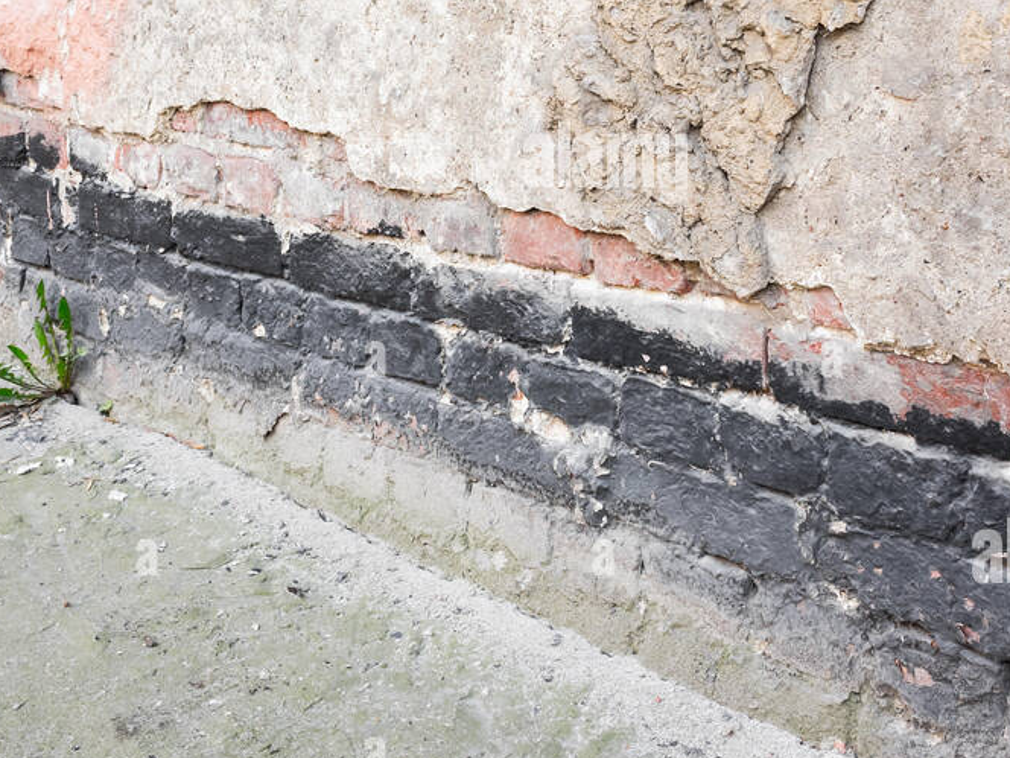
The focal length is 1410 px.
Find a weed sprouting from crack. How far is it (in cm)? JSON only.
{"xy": [32, 372], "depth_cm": 165.6}
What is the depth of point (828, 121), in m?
1.040
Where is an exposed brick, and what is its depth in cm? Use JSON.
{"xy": [895, 391], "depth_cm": 103.2}
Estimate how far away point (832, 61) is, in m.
1.032
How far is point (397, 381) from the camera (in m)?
1.338
